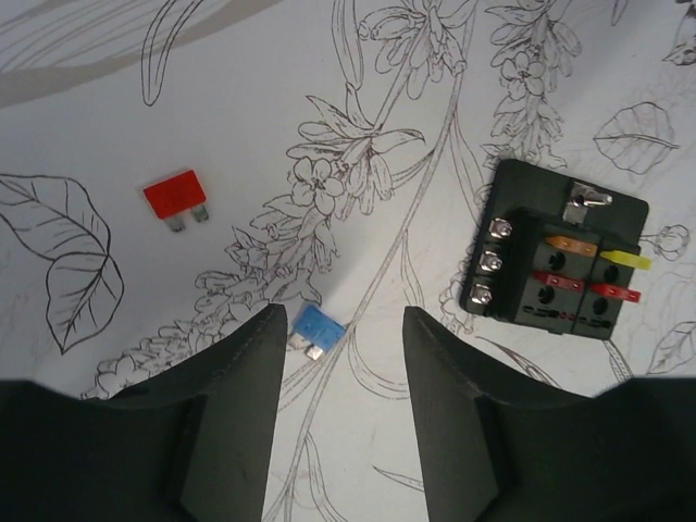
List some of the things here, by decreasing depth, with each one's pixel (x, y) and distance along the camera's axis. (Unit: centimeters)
- red blade fuse: [608, 290], 18.0 cm
- black fuse box: [554, 252], 17.9 cm
- blue blade fuse: [313, 332], 17.9 cm
- yellow blade fuse: [618, 257], 17.8 cm
- red blade fuse: [551, 280], 17.2 cm
- yellow blade fuse: [566, 244], 17.0 cm
- red blade fuse: [170, 198], 15.4 cm

